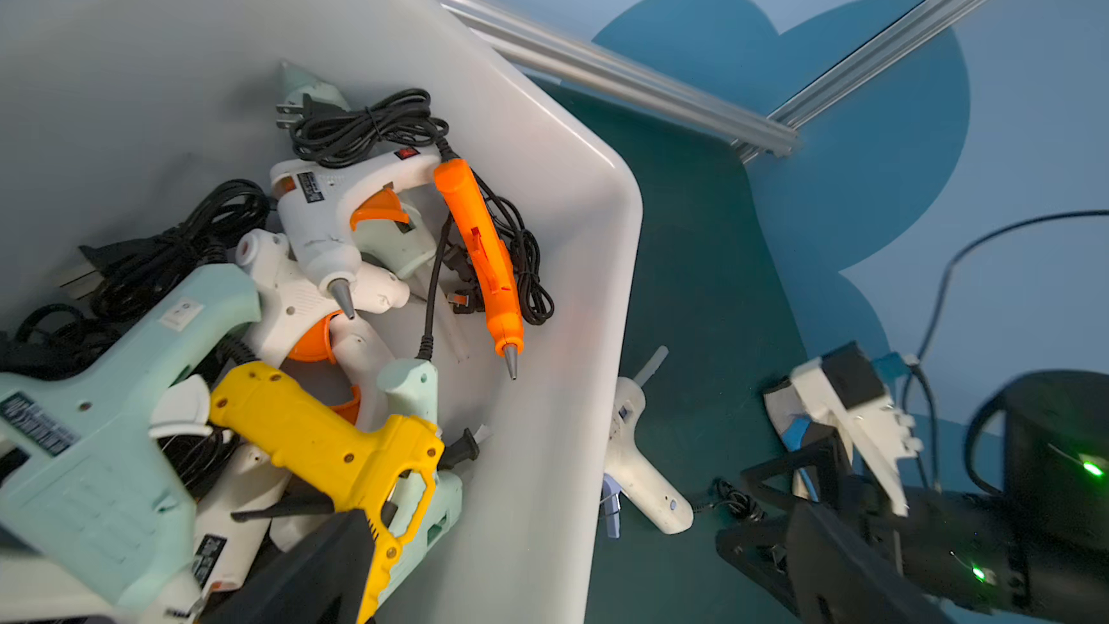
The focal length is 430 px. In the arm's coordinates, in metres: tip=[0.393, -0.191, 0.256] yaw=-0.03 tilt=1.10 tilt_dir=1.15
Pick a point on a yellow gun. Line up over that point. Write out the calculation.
Yellow gun: at (351, 462)
Going straight down, the gripper lands at: (387, 518)
Gap right in the image ≈ -0.021 m
Gap up in the image ≈ 0.022 m
Image right, in the arm's axes = (cos(yaw), sin(yaw)) = (cos(-0.03), sin(-0.03)) = (1.000, -0.030)
Image up, in the arm's axes = (-sin(yaw), cos(yaw)) = (0.030, 1.000)
Move = gap right × image right + gap up × image up = -0.021 × (1.000, -0.030) + 0.022 × (0.030, 1.000) = (-0.020, 0.023) m
New position = tip + move = (0.393, -0.191) + (-0.020, 0.023) = (0.373, -0.168) m
Distance to move = √((-0.020)² + 0.023²) = 0.030 m
Lined up already (within 0.02 m)? 0.030 ≥ 0.02, so no
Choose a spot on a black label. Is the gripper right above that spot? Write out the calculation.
Black label: at (308, 182)
Going straight down, the gripper lands at: (387, 518)
Gap right in the image ≈ -0.076 m
Gap up in the image ≈ 0.166 m
Image right, in the arm's axes = (cos(yaw), sin(yaw)) = (cos(-0.03), sin(-0.03)) = (1.000, -0.030)
Image up, in the arm's axes = (-sin(yaw), cos(yaw)) = (0.030, 1.000)
Move = gap right × image right + gap up × image up = -0.076 × (1.000, -0.030) + 0.166 × (0.030, 1.000) = (-0.071, 0.168) m
New position = tip + move = (0.393, -0.191) + (-0.071, 0.168) = (0.322, -0.023) m
Distance to move = √((-0.071)² + 0.168²) = 0.182 m
Lined up (within 0.02 m)? 0.182 ≥ 0.02, so no
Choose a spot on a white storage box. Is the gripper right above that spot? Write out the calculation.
White storage box: at (133, 45)
Going straight down, the gripper lands at: (387, 518)
Gap right in the image ≈ -0.153 m
Gap up in the image ≈ 0.177 m
Image right, in the arm's axes = (cos(yaw), sin(yaw)) = (cos(-0.03), sin(-0.03)) = (1.000, -0.030)
Image up, in the arm's axes = (-sin(yaw), cos(yaw)) = (0.030, 1.000)
Move = gap right × image right + gap up × image up = -0.153 × (1.000, -0.030) + 0.177 × (0.030, 1.000) = (-0.148, 0.182) m
New position = tip + move = (0.393, -0.191) + (-0.148, 0.182) = (0.245, -0.009) m
Distance to move = √((-0.148)² + 0.182²) = 0.235 m
Lined up (within 0.02 m)? 0.235 ≥ 0.02, so no
